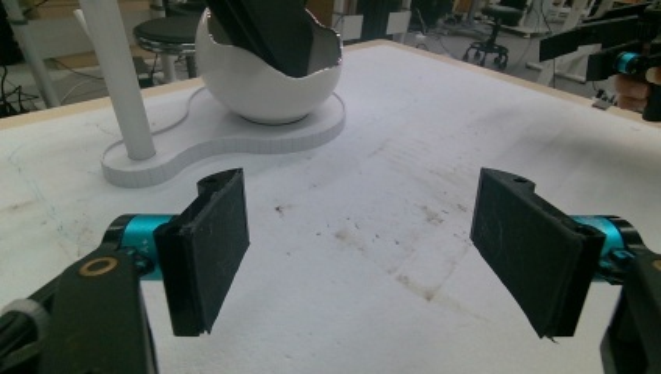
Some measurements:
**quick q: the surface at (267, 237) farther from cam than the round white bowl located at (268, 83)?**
nope

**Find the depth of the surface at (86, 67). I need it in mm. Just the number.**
2057

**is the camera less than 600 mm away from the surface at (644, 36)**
yep

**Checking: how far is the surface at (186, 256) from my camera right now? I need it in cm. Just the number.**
6.9

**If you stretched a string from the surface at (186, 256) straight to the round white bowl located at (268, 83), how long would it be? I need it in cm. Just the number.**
23.2

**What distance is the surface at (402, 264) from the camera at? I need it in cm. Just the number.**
22.0

